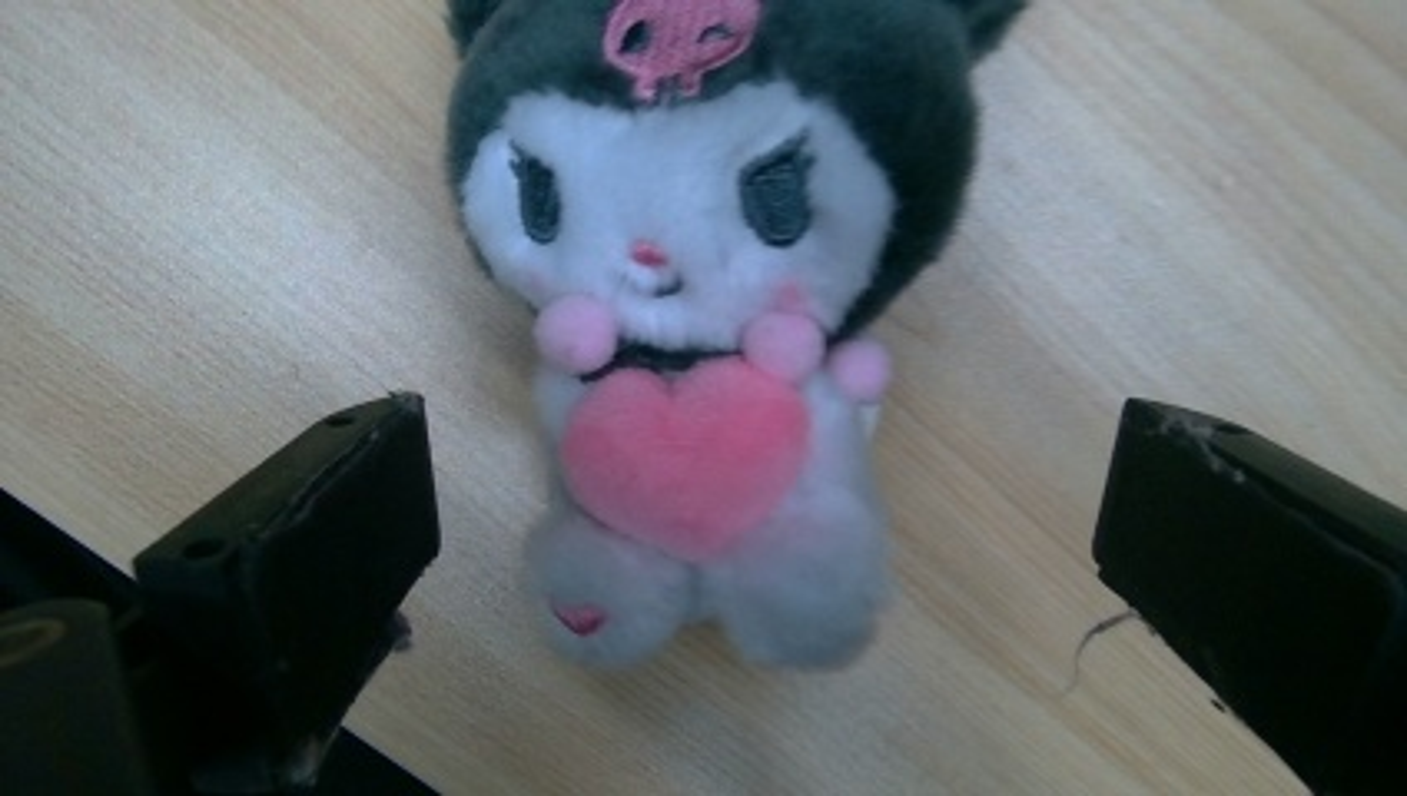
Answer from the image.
From the image, the width of the pink felt heart at (685, 446) is estimated at 28 mm.
